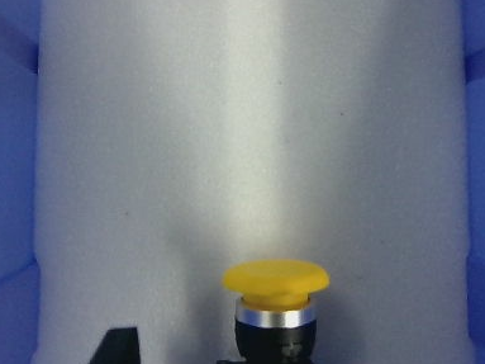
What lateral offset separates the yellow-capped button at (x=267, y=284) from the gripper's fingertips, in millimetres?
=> Left 14 millimetres.
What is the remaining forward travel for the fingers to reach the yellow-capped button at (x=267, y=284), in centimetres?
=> 4.8 centimetres.
